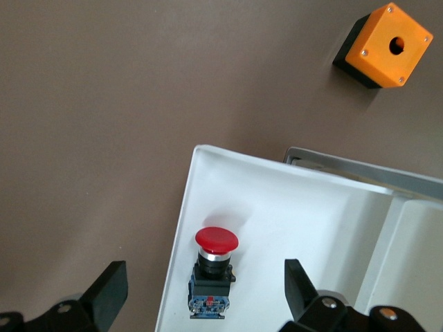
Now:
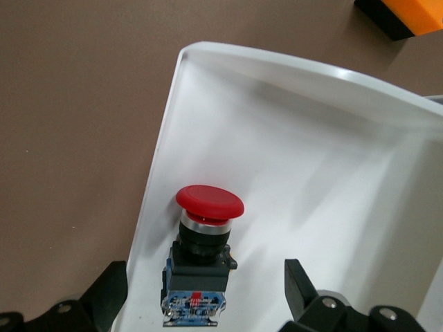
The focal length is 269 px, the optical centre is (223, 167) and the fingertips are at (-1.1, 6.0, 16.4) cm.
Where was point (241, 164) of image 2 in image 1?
[238, 212]
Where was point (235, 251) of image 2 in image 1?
[236, 268]
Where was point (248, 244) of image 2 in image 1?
[245, 263]
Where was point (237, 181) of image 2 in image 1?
[235, 223]
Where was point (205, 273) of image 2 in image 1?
[215, 284]
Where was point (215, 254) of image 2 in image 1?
[221, 272]
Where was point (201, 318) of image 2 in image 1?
[214, 313]
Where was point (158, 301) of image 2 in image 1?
[186, 302]
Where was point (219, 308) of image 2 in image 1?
[225, 307]
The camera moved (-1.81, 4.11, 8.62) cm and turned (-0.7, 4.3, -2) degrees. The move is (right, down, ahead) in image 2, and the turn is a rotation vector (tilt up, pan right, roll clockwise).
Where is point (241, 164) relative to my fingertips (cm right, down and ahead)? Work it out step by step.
In image 1: (238, 212)
Lens distortion: small
Without the rotation = (238, 212) rotated by (0.7, -4.3, 2) degrees = (216, 209)
Shift in y = 209 - 164 = 45 px
Pixels from centre = 209 - 167 = 42 px
Depth = (focal length · move down - pixels from centre · move ahead) / shift = (269 · 4.11 - 42 · 8.62) / 45 = (1105.59 - 362.04) / 45 = 743.55 / 45 = 16.5 cm
Right of the camera = (x - centre x) · depth / focal length = (241 - 223) · 16.5 / 269 = 1.1 cm
Down from the camera = (y - centre y) · depth / focal length = (164 - 167) · 16.5 / 269 = -0.2 cm
Offset = (right, down, depth) - fingertips = (1.1, -0.2, 16.5) - (-1.1, 6.0, 16.4) = (2.2, -6.2, 0.1) cm
Would the fingertips close on that exact spot? no
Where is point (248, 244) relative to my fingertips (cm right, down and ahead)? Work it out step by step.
In image 1: (245, 263)
Lens distortion: small
Without the rotation = (245, 263) rotated by (0.7, -4.3, 2) degrees = (221, 259)
Shift in x = 221 - 248 = -27 px
Pixels from centre = 221 - 223 = -2 px
Depth = (focal length · move right - pixels from centre · move ahead) / shift = (269 · (-1.81) - (-2) · 8.62) / (-27) = (-486.89 - (-17.24)) / (-27) = -469.65 / (-27) = 17.4 cm
Right of the camera = (x - centre x) · depth / focal length = (248 - 223) · 17.4 / 269 = 1.6 cm
Down from the camera = (y - centre y) · depth / focal length = (244 - 167) · 17.4 / 269 = 5.0 cm
Offset = (right, down, depth) - fingertips = (1.6, 5.0, 17.4) - (-1.1, 6.0, 16.4) = (2.7, -1.0, 1.0) cm
Would the fingertips close on that exact spot? maybe
